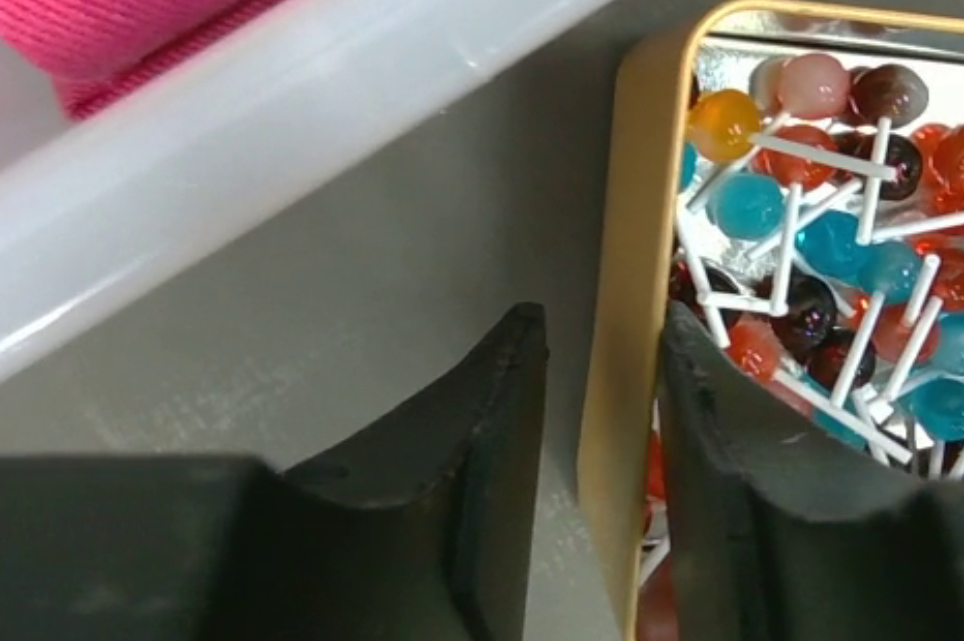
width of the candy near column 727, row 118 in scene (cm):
1.5
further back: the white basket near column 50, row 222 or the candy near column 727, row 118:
candy
